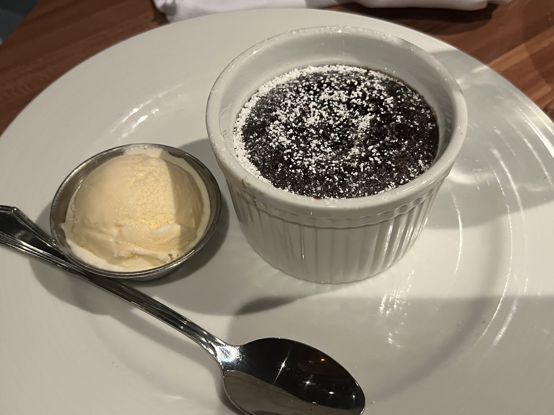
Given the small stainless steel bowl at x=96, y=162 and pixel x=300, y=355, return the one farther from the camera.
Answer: small stainless steel bowl at x=96, y=162
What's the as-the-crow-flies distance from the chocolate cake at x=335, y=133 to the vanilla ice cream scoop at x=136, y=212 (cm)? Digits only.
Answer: 8.0
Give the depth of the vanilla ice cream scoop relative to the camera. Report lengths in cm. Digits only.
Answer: 22.8
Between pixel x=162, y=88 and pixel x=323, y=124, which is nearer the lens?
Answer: pixel x=323, y=124
